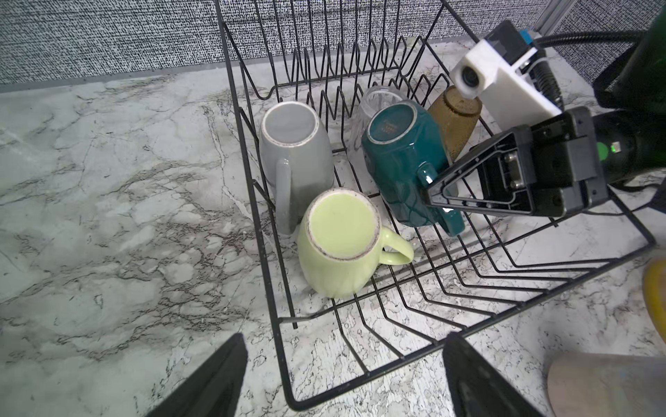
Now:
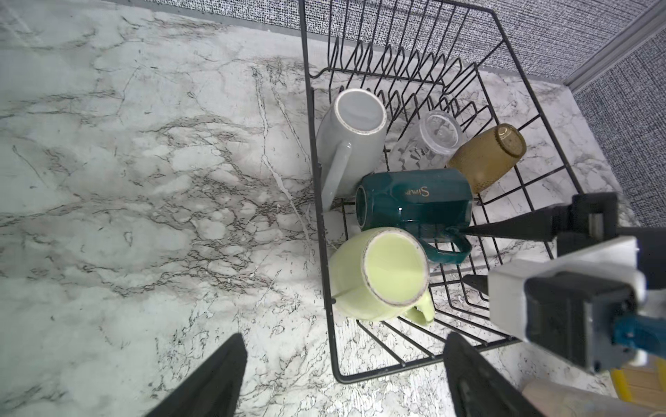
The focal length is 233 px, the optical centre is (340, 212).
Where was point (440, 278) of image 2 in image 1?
[428, 266]
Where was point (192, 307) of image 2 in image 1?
[168, 356]
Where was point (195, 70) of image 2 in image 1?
[149, 124]
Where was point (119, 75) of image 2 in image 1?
[78, 148]
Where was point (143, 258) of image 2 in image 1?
[115, 317]
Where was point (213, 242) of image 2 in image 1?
[183, 285]
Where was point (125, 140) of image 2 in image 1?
[88, 207]
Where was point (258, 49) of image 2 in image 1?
[207, 88]
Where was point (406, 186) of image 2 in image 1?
moved
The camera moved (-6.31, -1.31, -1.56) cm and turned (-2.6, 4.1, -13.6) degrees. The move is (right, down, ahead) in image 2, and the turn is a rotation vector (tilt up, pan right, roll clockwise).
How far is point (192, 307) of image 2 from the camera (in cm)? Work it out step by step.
In image 1: (168, 356)
Lens distortion: small, but non-square pixels can throw off triangulation
Depth ≈ 24.3 cm
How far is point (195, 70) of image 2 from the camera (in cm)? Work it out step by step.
In image 1: (149, 124)
Lens distortion: small, but non-square pixels can throw off triangulation
Depth ≈ 33.9 cm
